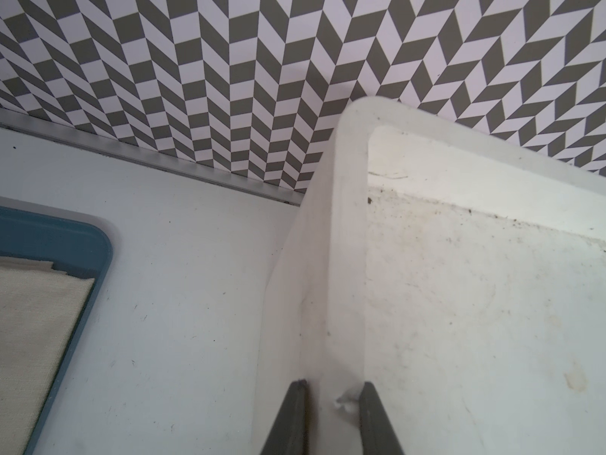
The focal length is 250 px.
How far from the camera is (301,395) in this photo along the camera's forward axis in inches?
3.18

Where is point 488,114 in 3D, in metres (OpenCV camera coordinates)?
(0.208, -0.118, 0.276)

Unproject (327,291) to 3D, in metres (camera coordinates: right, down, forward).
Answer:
(0.009, 0.021, 0.086)

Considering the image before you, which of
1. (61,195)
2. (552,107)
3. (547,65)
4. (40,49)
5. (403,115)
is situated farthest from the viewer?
(61,195)

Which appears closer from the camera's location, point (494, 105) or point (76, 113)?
point (494, 105)

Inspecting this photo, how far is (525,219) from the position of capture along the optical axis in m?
0.168

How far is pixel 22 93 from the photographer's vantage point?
33.1 cm

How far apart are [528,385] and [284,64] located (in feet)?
0.997

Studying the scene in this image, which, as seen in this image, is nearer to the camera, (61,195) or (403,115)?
(403,115)

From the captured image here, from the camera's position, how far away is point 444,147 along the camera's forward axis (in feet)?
0.402

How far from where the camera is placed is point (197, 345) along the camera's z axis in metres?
0.299

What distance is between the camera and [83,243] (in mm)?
305

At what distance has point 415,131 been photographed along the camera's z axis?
0.119 meters

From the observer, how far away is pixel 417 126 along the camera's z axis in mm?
120

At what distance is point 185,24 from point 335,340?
0.935 feet

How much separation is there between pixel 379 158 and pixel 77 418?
351 millimetres

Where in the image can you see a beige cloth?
[10,334]

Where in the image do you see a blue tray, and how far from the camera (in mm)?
(37, 232), 301 mm

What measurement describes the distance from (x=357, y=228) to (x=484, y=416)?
0.118 m
